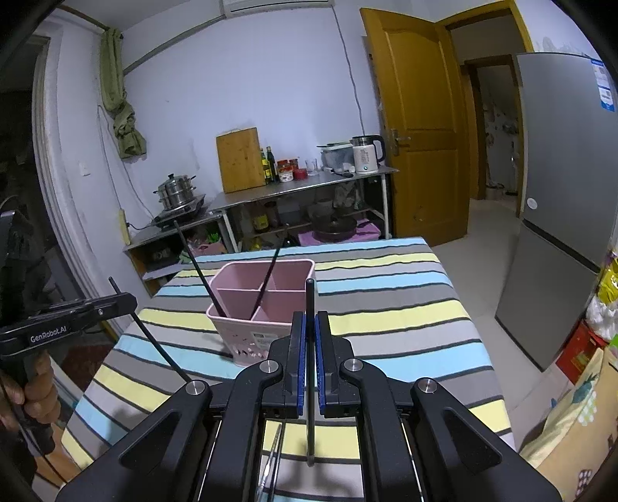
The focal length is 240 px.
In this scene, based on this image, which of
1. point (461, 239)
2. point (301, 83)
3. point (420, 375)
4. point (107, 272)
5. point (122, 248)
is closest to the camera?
point (420, 375)

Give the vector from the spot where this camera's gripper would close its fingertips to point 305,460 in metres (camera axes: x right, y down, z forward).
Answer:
(-0.003, 0.199, 0.074)

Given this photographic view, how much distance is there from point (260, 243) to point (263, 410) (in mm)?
1775

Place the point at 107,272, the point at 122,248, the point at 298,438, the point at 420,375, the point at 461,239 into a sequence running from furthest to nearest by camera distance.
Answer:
the point at 461,239, the point at 122,248, the point at 107,272, the point at 420,375, the point at 298,438

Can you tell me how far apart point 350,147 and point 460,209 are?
113.8cm

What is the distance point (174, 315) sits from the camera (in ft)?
1.590

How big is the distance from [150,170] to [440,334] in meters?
1.988

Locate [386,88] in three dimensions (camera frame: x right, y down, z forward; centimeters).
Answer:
(51.8, -112.9, 120.7)

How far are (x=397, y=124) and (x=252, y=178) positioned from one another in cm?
108.8

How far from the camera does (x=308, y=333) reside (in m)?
0.108

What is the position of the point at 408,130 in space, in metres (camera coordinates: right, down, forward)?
(0.690, -0.882, 1.354)

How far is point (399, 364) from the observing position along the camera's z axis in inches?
11.51

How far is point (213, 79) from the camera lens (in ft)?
4.154

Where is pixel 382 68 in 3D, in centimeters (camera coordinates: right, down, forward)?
(49.2, -125.8, 112.9)

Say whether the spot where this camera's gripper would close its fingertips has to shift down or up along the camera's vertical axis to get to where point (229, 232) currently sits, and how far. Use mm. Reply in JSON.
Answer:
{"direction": "up", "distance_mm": 198}

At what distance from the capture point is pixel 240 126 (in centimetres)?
148.0

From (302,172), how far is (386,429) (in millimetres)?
1679

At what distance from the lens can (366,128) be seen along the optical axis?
1.640 meters

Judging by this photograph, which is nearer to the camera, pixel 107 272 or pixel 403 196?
pixel 107 272

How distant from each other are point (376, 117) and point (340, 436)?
1.998m

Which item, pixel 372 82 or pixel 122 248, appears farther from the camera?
pixel 372 82

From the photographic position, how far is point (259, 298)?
31.2cm

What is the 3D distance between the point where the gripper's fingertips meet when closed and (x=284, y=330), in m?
0.154

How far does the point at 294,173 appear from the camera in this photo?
5.256 ft

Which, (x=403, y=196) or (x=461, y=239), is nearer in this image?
(x=403, y=196)

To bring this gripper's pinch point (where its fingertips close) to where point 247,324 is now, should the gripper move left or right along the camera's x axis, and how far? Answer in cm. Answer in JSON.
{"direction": "left", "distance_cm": 7.7}

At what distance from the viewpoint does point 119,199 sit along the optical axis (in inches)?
47.82
